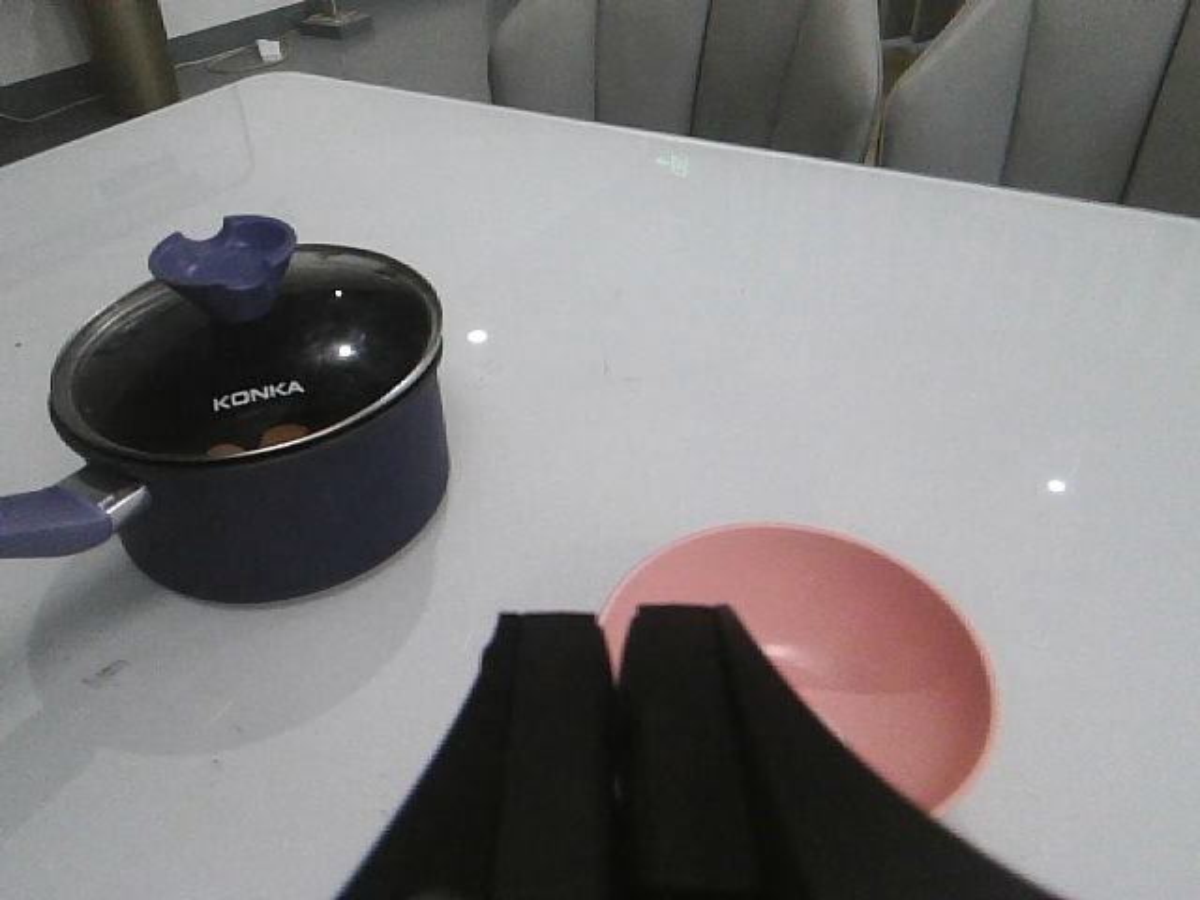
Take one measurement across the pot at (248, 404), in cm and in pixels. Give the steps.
Actual size: about 17.0 cm
Edges: (201, 597), (279, 221)
Size in pixels = sqrt((279 - 201)^2 + (597 - 221)^2) = 384 px
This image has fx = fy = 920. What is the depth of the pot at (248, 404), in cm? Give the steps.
Depth = focal length * actual size / size in pixels = 920 * 17.0 / 384 = 40.7 cm
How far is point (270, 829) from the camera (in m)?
0.335
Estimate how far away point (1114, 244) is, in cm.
68.5
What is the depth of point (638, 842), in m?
0.080
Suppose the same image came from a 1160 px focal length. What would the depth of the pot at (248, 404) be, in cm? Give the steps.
Depth = focal length * actual size / size in pixels = 1160 * 17.0 / 384 = 51.4 cm
